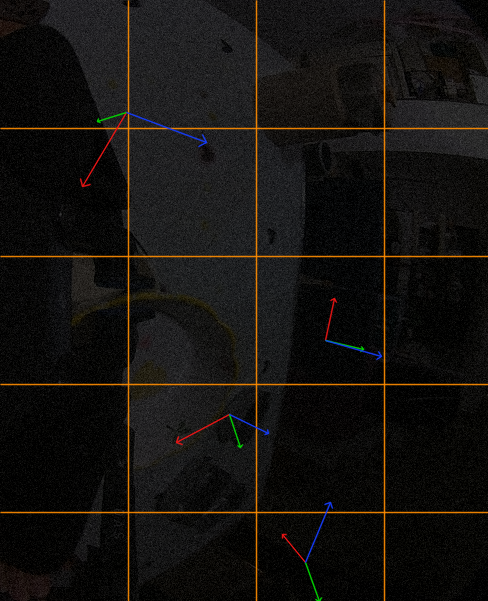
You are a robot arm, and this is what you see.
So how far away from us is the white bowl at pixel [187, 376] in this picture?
~0.217 metres.
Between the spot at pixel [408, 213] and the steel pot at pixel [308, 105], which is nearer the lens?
The steel pot at pixel [308, 105].
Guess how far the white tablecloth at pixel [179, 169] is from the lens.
~0.324 metres.
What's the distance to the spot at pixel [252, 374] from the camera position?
~0.527 metres.
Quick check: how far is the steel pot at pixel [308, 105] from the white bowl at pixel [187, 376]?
~0.421 metres.
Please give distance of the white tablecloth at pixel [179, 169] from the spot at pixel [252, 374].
~0.389 metres.
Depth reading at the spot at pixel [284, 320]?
~0.577 metres.
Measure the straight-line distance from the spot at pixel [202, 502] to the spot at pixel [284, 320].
~0.412 metres.
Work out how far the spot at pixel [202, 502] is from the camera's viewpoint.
~0.428 metres.
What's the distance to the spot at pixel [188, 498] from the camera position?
~0.425 metres.
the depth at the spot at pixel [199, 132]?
~0.331 metres.
